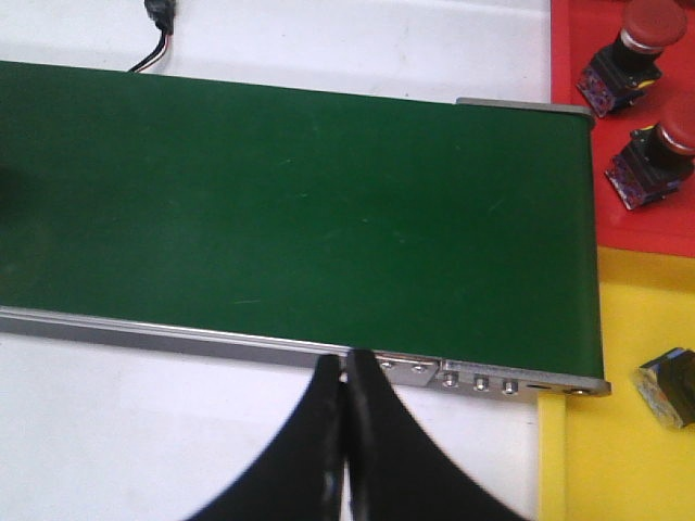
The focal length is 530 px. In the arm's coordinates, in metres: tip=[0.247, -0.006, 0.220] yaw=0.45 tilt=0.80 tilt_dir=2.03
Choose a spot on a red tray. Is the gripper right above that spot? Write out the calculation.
Red tray: pixel (659, 227)
Spot straight below the gripper: (362, 451)
Gap right in the image: about 0.195 m
Gap up in the image: about 0.138 m
Image right, in the arm's axes = (cos(yaw), sin(yaw)) = (cos(0.45), sin(0.45)) = (0.900, 0.435)
Image up, in the arm's axes = (-sin(yaw), cos(yaw)) = (-0.435, 0.900)
Move = gap right * image right + gap up * image up = 0.195 * (0.900, 0.435) + 0.138 * (-0.435, 0.900) = (0.115, 0.209) m
Goal = tip + move = (0.247, -0.006) + (0.115, 0.209) = (0.362, 0.203) m
Distance to move = sqrt(0.115^2 + 0.209^2) = 0.239 m
Lined up (within 0.02 m)? 0.239 >= 0.02, so no
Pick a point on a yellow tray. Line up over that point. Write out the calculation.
Yellow tray: pixel (611, 466)
Spot straight below the gripper: (362, 451)
Gap right in the image: about 0.137 m
Gap up in the image: about -0.004 m
Image right, in the arm's axes = (cos(yaw), sin(yaw)) = (cos(0.45), sin(0.45)) = (0.900, 0.435)
Image up, in the arm's axes = (-sin(yaw), cos(yaw)) = (-0.435, 0.900)
Move = gap right * image right + gap up * image up = 0.137 * (0.900, 0.435) + (-0.004) * (-0.435, 0.900) = (0.125, 0.056) m
Goal = tip + move = (0.247, -0.006) + (0.125, 0.056) = (0.372, 0.050) m
Distance to move = sqrt(0.125^2 + 0.056^2) = 0.137 m
Lined up to begin with (within 0.02 m)? 0.137 >= 0.02, so no
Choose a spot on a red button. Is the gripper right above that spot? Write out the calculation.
Red button: pixel (677, 122)
Spot straight below the gripper: (362, 451)
Gap right in the image: about 0.176 m
Gap up in the image: about 0.165 m
Image right, in the arm's axes = (cos(yaw), sin(yaw)) = (cos(0.45), sin(0.45)) = (0.900, 0.435)
Image up, in the arm's axes = (-sin(yaw), cos(yaw)) = (-0.435, 0.900)
Move = gap right * image right + gap up * image up = 0.176 * (0.900, 0.435) + 0.165 * (-0.435, 0.900) = (0.087, 0.225) m
Goal = tip + move = (0.247, -0.006) + (0.087, 0.225) = (0.334, 0.219) m
Distance to move = sqrt(0.087^2 + 0.225^2) = 0.241 m
Lined up (within 0.02 m)? 0.241 >= 0.02, so no
